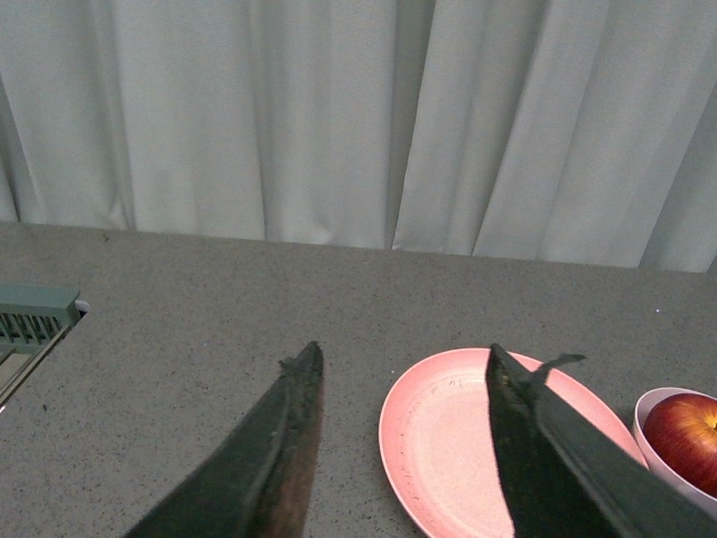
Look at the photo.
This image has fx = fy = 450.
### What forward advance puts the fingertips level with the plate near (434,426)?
211 millimetres.

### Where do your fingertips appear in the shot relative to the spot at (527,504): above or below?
Above.

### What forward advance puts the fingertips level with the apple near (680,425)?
176 millimetres.

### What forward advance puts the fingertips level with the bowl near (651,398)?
228 millimetres.

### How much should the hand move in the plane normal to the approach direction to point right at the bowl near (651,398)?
Right: 271 millimetres / down: 246 millimetres.

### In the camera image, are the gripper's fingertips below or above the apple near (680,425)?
Above.

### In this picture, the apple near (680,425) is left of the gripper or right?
Right.

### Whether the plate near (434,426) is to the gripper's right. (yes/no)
Yes.

